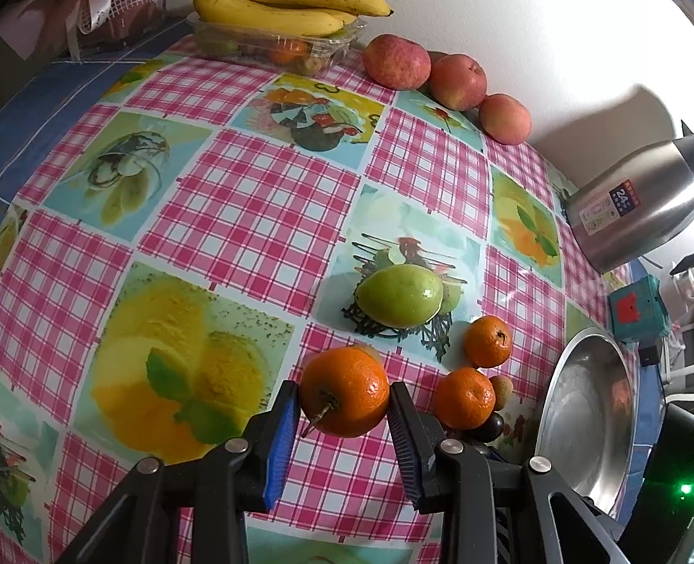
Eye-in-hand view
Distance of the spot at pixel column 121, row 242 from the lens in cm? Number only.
16
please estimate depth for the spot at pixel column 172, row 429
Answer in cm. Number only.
13
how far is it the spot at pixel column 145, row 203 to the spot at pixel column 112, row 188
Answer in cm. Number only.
4
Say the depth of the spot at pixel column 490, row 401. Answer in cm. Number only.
16
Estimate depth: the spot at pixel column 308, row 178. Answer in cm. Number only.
22
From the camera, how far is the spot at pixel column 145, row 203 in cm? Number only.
17
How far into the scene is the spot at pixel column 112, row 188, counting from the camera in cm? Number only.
17
